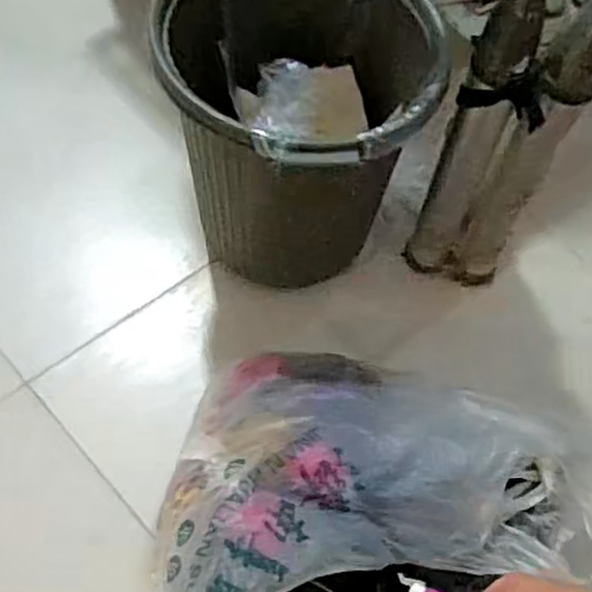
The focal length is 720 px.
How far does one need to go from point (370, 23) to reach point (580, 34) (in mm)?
208

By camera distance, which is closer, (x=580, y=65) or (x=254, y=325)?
(x=580, y=65)

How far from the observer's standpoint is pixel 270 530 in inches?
19.91

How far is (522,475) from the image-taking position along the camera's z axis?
2.071ft

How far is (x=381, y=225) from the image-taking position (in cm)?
82.0

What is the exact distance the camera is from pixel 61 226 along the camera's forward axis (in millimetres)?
859

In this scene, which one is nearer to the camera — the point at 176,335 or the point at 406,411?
the point at 406,411

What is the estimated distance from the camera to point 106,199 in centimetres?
88.7

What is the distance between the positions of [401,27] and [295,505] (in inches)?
17.88

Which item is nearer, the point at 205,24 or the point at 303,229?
the point at 205,24

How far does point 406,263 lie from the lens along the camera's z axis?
82.8 centimetres

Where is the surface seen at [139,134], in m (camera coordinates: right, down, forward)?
(-0.185, -0.190, 0.903)

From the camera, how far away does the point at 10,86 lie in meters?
0.806

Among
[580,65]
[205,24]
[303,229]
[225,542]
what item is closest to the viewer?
[225,542]

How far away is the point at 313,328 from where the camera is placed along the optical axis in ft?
2.612

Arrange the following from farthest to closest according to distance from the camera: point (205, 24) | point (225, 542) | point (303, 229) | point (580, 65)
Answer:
point (303, 229) > point (205, 24) > point (580, 65) > point (225, 542)

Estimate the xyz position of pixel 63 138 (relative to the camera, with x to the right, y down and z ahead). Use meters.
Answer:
(-0.255, -0.172, 0.845)

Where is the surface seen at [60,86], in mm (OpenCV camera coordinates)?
(-255, -226, 839)

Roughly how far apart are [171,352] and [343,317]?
0.633ft

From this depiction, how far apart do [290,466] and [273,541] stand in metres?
0.066

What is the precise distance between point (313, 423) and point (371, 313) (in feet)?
0.801

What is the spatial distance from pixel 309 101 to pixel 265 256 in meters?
0.178

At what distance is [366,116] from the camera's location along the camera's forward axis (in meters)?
0.745
